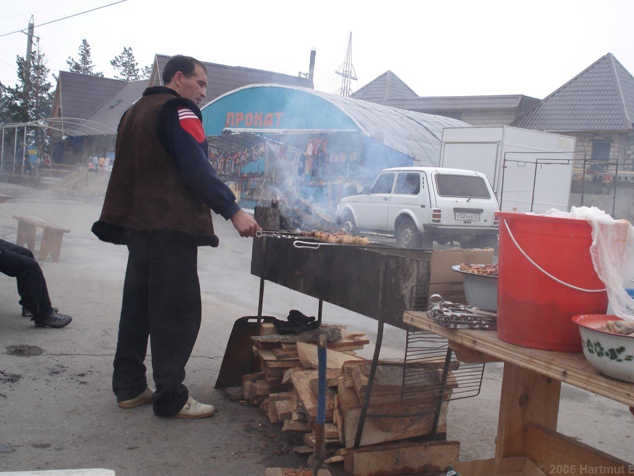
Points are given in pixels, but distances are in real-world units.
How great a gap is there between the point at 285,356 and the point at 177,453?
982 millimetres

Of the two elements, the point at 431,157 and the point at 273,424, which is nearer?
the point at 273,424

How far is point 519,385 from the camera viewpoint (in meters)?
2.33

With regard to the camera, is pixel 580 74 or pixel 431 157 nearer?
pixel 431 157

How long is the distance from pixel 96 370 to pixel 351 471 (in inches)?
91.9

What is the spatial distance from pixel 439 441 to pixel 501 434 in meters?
0.96

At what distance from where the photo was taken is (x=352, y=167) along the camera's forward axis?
1778 cm

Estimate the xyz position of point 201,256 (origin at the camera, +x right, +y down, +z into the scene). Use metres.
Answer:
(-2.33, 0.37, 11.48)

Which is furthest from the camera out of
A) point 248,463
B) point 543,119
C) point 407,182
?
point 543,119

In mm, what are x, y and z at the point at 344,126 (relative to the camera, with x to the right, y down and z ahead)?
(864, -3477, 17689)

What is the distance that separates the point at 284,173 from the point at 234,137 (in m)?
2.15

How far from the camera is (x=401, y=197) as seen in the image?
506 inches

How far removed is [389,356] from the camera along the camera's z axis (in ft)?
17.4

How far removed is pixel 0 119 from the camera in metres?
38.7

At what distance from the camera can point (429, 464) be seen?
316cm

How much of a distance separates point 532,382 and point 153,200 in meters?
2.27

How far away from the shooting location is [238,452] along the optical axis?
3.24m

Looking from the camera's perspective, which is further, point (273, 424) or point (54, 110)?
point (54, 110)

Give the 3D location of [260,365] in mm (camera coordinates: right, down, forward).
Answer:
(-401, 912, 4068)

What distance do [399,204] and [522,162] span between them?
15.7ft

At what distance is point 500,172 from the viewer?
1507 cm

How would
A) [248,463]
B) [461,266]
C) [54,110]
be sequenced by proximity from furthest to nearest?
[54,110] → [248,463] → [461,266]

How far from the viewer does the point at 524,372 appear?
7.57 ft
